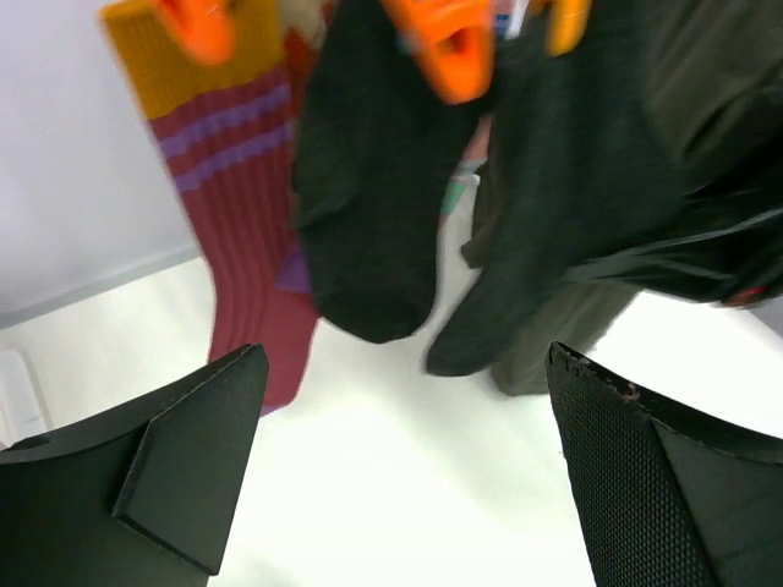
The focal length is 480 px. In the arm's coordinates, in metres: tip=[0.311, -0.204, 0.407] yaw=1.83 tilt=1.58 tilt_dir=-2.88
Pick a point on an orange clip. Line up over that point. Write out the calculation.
Orange clip: pixel (447, 31)
Spot straight below the gripper: (359, 581)
Gap right in the picture ≈ 0.006 m
Gap up in the picture ≈ 0.066 m
Picture right, in the arm's axes = (cos(yaw), sin(yaw)) = (cos(1.83), sin(1.83)) = (-0.256, 0.967)
Picture up, in the arm's axes = (-sin(yaw), cos(yaw)) = (-0.967, -0.256)
Move = gap right × picture right + gap up × picture up = 0.006 × (-0.256, 0.967) + 0.066 × (-0.967, -0.256) = (-0.065, -0.011) m
Target = tip + move = (0.311, -0.204) + (-0.065, -0.011) = (0.246, -0.215) m
Distance to move = √((-0.065)² + (-0.011)²) = 0.066 m
Lined up already (within 0.02 m)? 0.066 ≥ 0.02, so no
